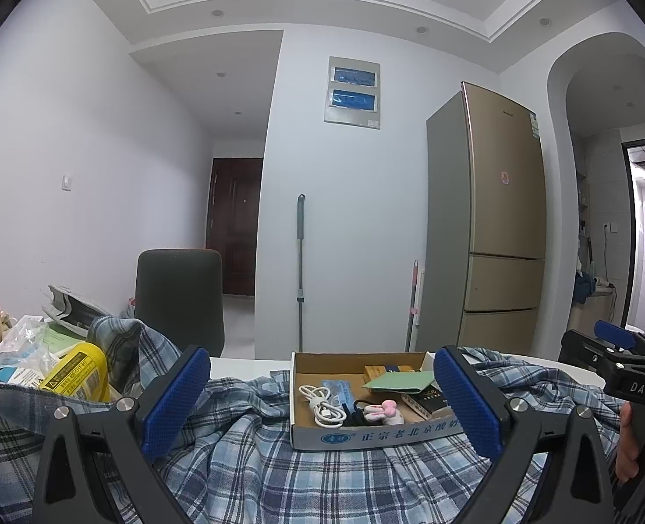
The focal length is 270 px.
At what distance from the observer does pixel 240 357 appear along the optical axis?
2079mm

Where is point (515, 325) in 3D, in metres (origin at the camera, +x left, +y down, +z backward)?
(-0.944, 0.304, -1.047)

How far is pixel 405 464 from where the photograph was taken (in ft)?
0.722

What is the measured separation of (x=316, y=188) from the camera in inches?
55.92

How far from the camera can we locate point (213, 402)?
0.255 m

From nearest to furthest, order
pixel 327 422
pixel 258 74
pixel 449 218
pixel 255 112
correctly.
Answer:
pixel 327 422 < pixel 449 218 < pixel 258 74 < pixel 255 112

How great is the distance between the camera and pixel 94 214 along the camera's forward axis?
137.6cm

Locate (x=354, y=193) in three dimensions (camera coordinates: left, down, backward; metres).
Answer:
(-0.176, -0.376, -1.439)

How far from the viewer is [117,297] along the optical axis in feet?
5.687

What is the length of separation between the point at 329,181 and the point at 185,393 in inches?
56.34

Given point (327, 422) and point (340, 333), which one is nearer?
point (327, 422)

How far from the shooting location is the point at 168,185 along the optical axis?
2.505 m

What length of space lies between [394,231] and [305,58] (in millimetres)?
1232

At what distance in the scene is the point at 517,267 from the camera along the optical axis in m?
1.018

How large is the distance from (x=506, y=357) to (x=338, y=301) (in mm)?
1056

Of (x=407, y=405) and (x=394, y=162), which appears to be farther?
(x=394, y=162)

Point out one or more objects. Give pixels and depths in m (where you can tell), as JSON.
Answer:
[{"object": "shallow cardboard box", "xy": [366, 438], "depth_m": 0.246}, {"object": "blue plaid shirt", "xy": [323, 476], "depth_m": 0.206}, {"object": "white cable", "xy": [323, 404]}, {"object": "dark chair", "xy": [178, 297], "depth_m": 0.922}, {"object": "green pouch", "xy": [400, 382], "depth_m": 0.330}, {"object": "yellow package", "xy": [78, 370]}]

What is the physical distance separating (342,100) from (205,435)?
5.383ft
